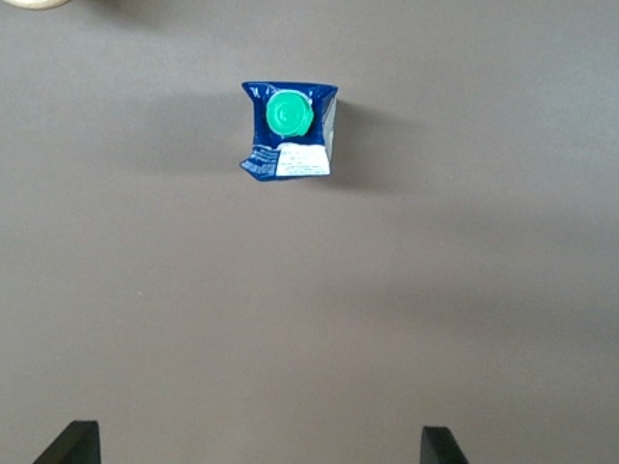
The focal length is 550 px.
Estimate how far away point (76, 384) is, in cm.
66.1
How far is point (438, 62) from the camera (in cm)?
56.2
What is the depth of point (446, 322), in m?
0.625
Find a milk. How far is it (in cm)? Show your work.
Position in the image: (290, 131)
Edges: (288, 179), (289, 84)
Apparent size = √((289 − 288)² + (179 − 84)²) = 95 px
Physical size ≈ 6.8 cm
Distance = focal length × physical size ÷ apparent size = 550 × 6.8 ÷ 95 = 39.4 cm
